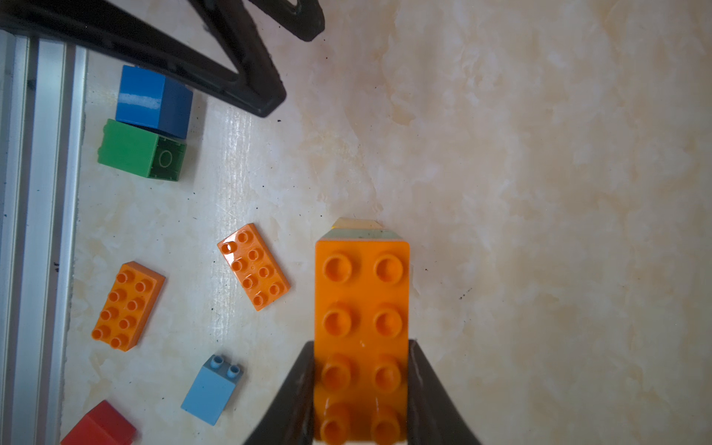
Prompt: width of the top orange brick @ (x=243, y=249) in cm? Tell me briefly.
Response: Around 3.4 centimeters across.

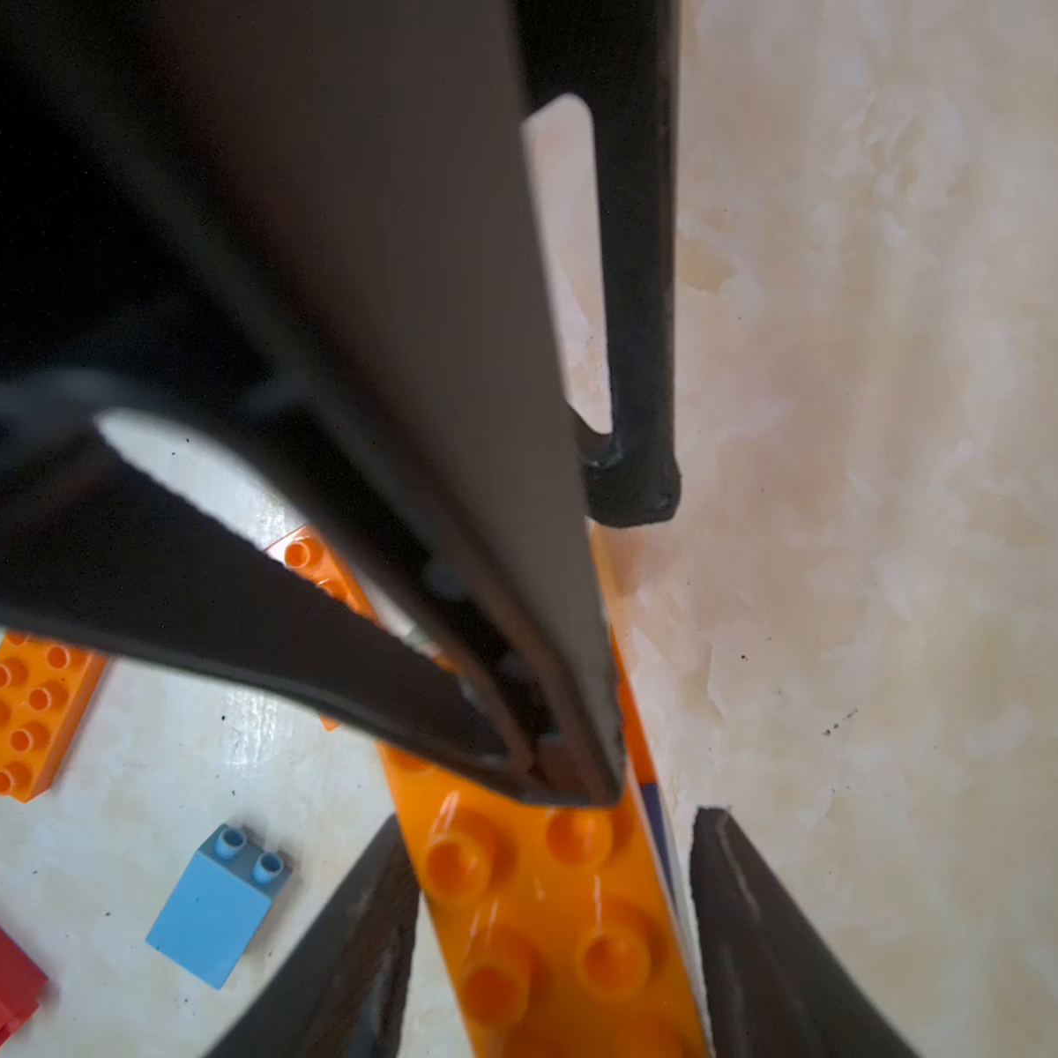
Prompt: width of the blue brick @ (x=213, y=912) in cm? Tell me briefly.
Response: Around 3.2 centimeters across.

